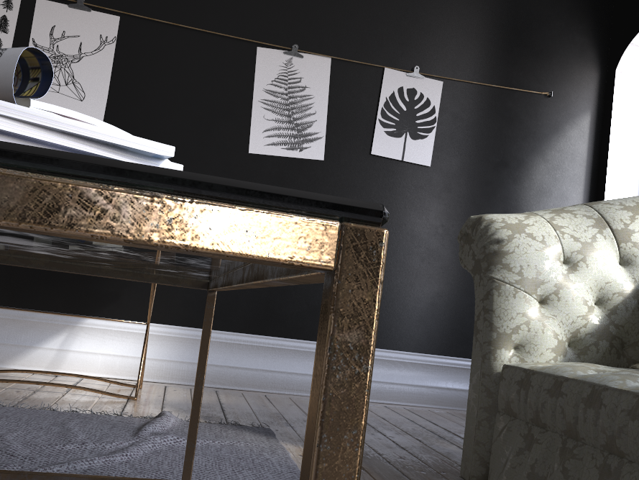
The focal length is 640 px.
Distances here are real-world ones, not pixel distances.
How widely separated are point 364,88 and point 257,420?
7.33ft

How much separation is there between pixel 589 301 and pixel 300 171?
2.14 meters

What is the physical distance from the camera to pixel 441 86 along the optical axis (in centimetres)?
416

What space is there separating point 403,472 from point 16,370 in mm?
2068

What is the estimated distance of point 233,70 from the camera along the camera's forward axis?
3893mm

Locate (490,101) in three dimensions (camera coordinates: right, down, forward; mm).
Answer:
(1136, -920, 4243)

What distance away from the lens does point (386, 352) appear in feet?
12.9

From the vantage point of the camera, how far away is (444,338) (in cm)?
404

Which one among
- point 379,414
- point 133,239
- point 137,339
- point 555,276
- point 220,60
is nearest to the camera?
point 133,239

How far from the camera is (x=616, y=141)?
170 inches

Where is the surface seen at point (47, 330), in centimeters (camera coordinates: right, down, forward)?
(-150, 50, 353)

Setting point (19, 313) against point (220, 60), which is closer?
point (19, 313)

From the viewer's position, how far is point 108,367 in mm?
3559

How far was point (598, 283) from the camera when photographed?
2.18 m

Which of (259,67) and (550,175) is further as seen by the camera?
(550,175)

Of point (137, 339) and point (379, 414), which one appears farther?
point (137, 339)

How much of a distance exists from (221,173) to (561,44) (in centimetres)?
250

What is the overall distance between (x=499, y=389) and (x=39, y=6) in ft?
10.8

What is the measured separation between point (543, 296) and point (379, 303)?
1986 millimetres

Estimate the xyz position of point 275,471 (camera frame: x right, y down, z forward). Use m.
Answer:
(-0.14, 0.71, 1.94)

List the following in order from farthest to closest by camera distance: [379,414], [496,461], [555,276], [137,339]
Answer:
1. [137,339]
2. [379,414]
3. [555,276]
4. [496,461]

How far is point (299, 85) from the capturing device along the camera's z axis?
397 cm

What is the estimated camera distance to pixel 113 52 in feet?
12.3
